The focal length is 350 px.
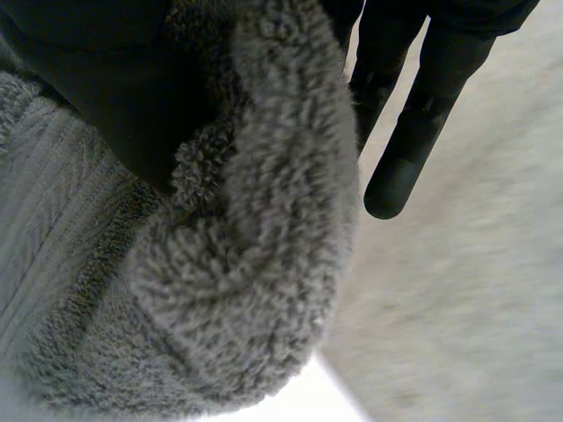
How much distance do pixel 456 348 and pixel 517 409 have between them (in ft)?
0.33

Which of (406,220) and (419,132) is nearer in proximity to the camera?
(419,132)

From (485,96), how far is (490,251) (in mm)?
275

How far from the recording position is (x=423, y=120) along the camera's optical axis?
0.376ft

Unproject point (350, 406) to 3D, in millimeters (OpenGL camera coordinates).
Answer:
(116, -319, -553)

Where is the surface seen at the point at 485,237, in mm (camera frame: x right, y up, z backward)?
(329, -47, -547)

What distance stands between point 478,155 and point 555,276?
0.713ft

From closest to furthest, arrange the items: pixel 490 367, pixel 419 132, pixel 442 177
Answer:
pixel 419 132 → pixel 490 367 → pixel 442 177

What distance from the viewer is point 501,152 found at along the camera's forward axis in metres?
0.57

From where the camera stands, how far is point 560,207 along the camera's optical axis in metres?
0.52

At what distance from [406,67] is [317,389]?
59.5cm

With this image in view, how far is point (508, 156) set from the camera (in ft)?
1.86

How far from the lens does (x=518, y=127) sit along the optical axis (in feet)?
1.88

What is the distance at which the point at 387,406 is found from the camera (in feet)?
1.75

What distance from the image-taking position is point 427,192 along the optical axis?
597 mm

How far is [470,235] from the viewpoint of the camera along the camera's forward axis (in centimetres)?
55.6

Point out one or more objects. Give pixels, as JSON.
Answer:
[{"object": "fleecy cloth", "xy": [238, 291]}, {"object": "dark palm", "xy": [89, 98]}]
